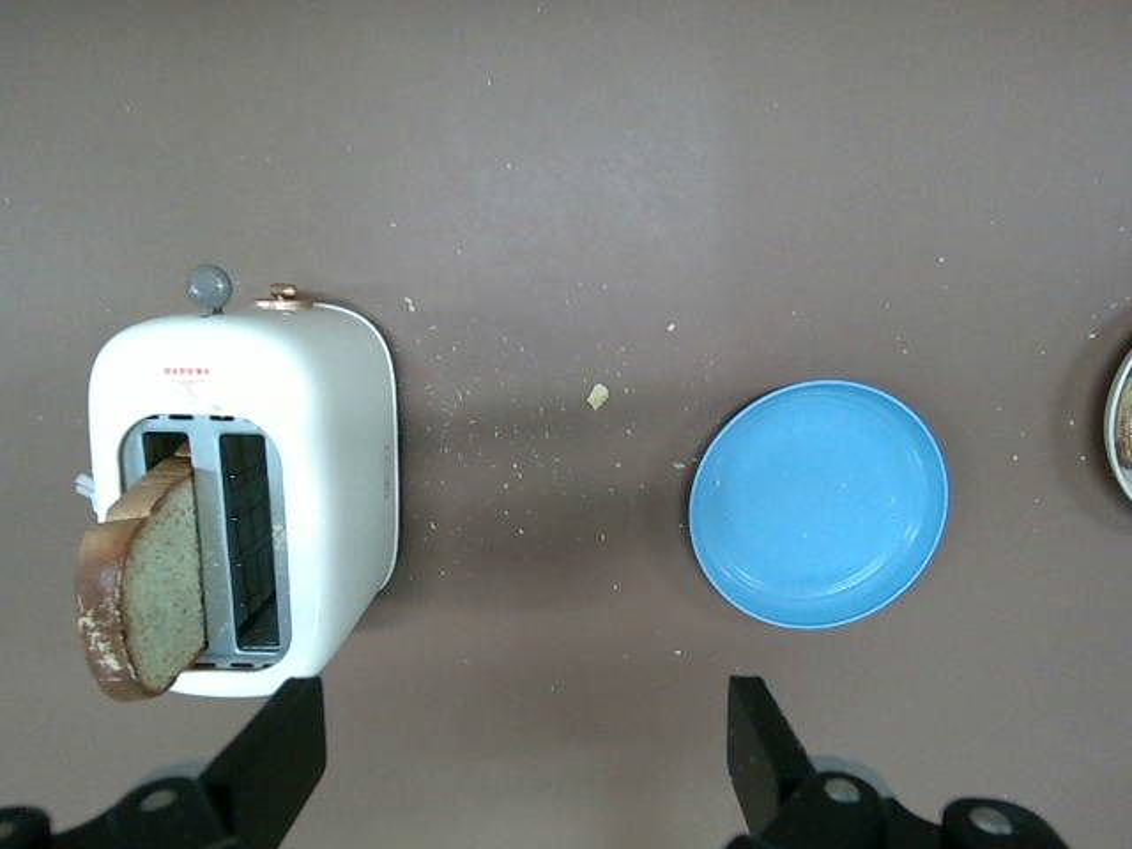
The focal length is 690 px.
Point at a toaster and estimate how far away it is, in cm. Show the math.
Pixel: (276, 388)
Edge pixels: (238, 310), (238, 696)
Apparent size = 696 − 310 = 386 px
Real size ≈ 22.1 cm
Distance = focal length × real size / apparent size = 690 × 22.1 / 386 = 39.5 cm
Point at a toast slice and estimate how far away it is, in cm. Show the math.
Pixel: (138, 558)
Edge pixels: (132, 487), (146, 697)
Apparent size = √((146 − 132)² + (697 − 487)²) = 210 px
Real size ≈ 10.3 cm
Distance = focal length × real size / apparent size = 690 × 10.3 / 210 = 33.8 cm
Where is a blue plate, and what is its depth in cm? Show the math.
Pixel: (819, 490)
Edge pixels: (690, 504), (947, 504)
Apparent size = 947 − 690 = 257 px
Real size ≈ 19.6 cm
Distance = focal length × real size / apparent size = 690 × 19.6 / 257 = 52.6 cm
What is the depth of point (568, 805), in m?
0.601
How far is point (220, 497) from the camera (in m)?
0.377
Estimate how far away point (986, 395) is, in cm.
52.7
